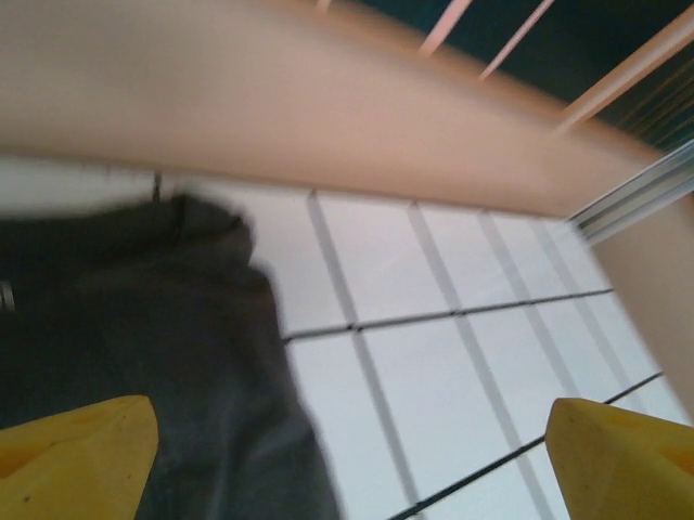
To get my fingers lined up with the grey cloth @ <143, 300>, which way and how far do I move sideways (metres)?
My estimate is 0.092 meters left.
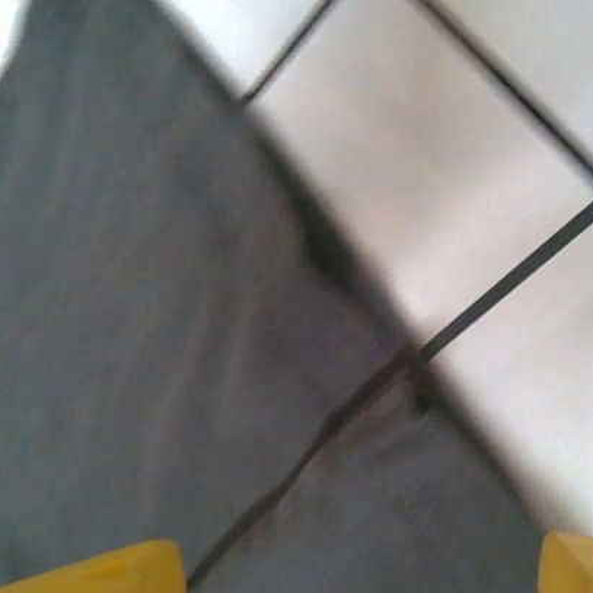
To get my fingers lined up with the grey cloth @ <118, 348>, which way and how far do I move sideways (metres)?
My estimate is 0.086 meters left.
